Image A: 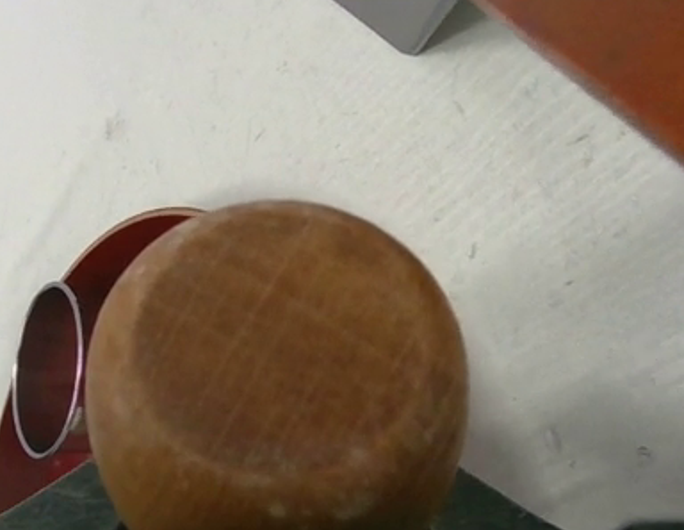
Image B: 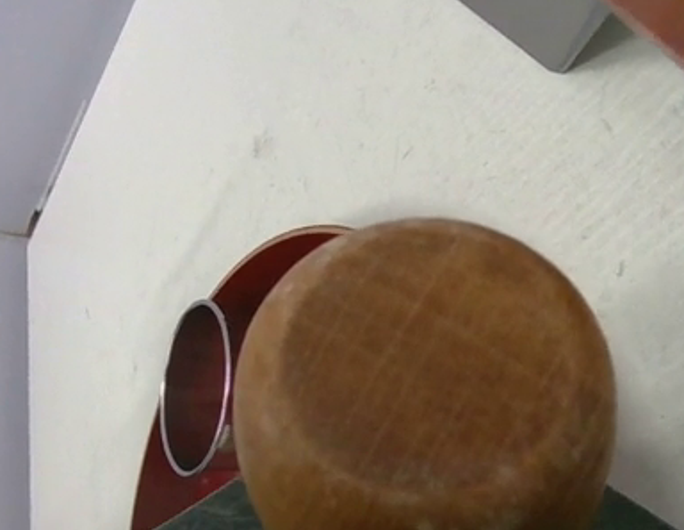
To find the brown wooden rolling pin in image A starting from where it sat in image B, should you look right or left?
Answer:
Left
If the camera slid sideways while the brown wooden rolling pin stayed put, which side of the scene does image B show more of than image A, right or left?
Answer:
Left
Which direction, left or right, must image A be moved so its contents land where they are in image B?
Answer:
Right
